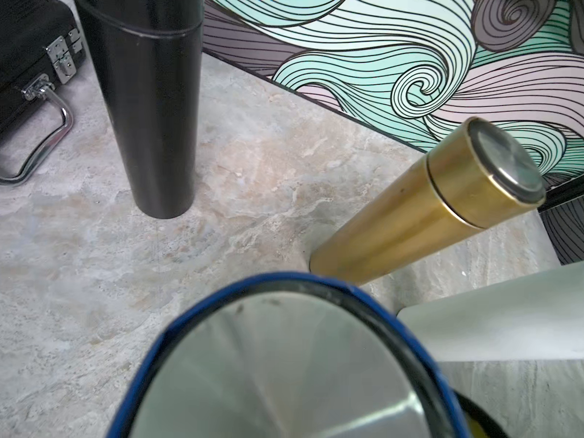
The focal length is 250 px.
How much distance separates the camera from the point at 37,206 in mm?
241

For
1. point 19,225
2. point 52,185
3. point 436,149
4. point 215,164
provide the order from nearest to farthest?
point 436,149 < point 19,225 < point 52,185 < point 215,164

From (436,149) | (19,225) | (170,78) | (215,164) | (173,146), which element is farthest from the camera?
(215,164)

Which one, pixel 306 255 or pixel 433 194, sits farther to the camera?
pixel 306 255

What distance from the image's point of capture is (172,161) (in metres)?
0.209

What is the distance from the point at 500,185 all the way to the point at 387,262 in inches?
4.19

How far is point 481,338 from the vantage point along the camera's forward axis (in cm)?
23.5

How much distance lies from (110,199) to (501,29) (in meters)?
0.613

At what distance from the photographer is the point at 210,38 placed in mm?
447

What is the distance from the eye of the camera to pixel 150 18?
0.390 feet

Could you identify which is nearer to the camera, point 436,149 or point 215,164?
point 436,149

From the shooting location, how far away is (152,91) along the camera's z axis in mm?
149

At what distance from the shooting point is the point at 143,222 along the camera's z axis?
273 millimetres

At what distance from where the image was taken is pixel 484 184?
14.2 cm

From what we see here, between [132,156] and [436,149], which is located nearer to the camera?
[436,149]

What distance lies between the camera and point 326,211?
0.378m

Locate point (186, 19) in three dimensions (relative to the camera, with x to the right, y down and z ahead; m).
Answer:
(-0.056, -0.099, 0.131)

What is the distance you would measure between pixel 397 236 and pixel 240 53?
44.4 centimetres

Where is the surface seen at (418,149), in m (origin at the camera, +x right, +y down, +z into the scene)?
(0.300, -0.155, 0.593)

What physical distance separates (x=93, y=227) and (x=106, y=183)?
0.172 ft

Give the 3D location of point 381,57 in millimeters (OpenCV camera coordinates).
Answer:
(161, -273, 452)

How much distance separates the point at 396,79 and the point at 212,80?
0.340 m
